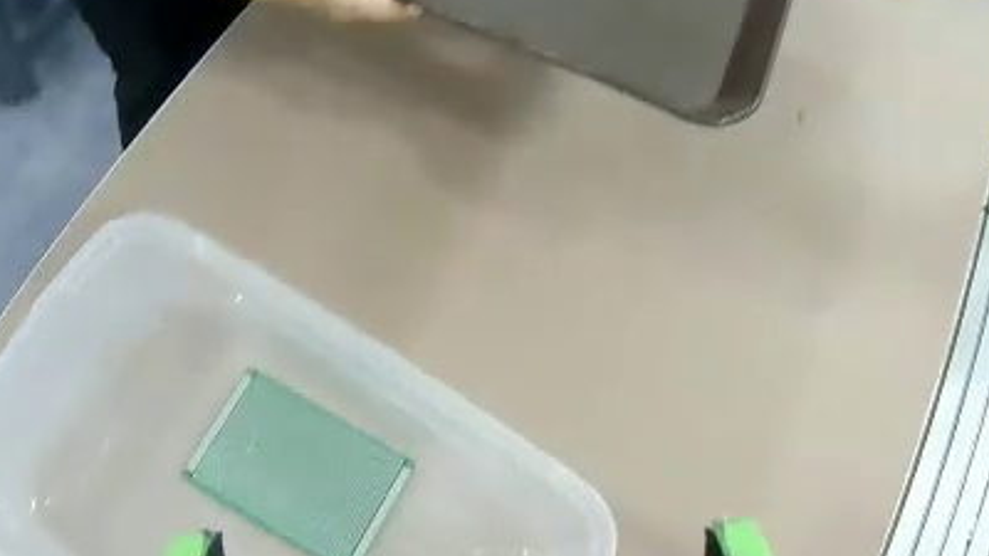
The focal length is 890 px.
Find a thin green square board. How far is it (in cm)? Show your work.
Location: (312, 480)
Opposite edges: (216, 422), (382, 520)
Apparent size = sqrt((382 - 216)^2 + (520 - 422)^2) = 193 px
Physical size ≈ 11.7 cm
Depth = focal length * physical size / apparent size = 890 * 11.7 / 193 = 54.0 cm
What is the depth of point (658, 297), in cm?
60.1
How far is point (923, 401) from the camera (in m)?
0.606
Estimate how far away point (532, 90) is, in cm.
64.4
